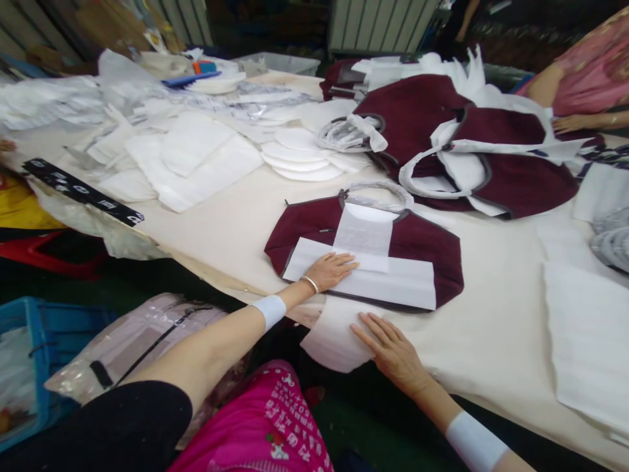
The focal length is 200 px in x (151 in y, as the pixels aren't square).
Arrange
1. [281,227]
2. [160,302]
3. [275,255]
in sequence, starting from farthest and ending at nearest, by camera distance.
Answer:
[160,302] → [281,227] → [275,255]

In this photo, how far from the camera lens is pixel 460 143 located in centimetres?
63.0

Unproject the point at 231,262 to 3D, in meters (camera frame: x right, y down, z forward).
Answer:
(-0.221, 0.091, 0.531)

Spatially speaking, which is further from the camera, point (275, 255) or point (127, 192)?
point (127, 192)

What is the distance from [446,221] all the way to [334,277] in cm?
45.7

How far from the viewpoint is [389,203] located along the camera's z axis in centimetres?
66.3

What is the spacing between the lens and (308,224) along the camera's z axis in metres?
0.586

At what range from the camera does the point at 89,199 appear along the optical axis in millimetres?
615

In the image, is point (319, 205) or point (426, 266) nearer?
point (426, 266)

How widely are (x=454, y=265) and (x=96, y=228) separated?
1165 millimetres

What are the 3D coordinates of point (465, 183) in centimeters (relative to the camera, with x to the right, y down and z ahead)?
(46.4, -21.5, 65.2)

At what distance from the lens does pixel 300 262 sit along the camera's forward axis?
0.500m

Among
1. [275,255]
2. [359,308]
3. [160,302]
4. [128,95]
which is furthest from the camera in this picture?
[128,95]

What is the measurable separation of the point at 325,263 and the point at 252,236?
0.231 metres

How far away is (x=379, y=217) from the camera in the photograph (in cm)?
60.0

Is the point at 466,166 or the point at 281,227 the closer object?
the point at 281,227

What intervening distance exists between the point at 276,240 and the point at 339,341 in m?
0.320

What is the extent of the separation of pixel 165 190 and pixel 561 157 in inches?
49.89

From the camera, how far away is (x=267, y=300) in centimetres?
36.6

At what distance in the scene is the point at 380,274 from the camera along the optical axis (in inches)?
19.63

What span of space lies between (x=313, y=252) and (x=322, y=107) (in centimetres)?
97.3

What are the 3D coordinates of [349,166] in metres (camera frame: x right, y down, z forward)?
(0.124, -0.337, 0.751)

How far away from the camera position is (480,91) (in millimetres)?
770
